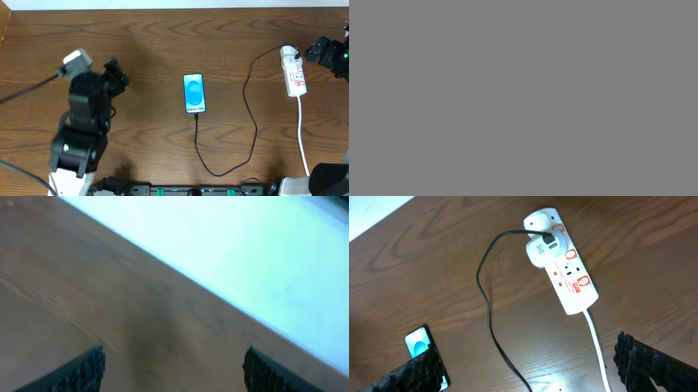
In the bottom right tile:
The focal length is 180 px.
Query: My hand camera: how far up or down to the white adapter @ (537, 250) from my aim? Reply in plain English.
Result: The white adapter @ (537, 250) is 1 cm up.
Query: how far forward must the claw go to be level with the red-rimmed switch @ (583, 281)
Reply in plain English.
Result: The red-rimmed switch @ (583, 281): 23 cm.
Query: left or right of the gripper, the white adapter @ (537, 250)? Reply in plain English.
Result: Looks like right.
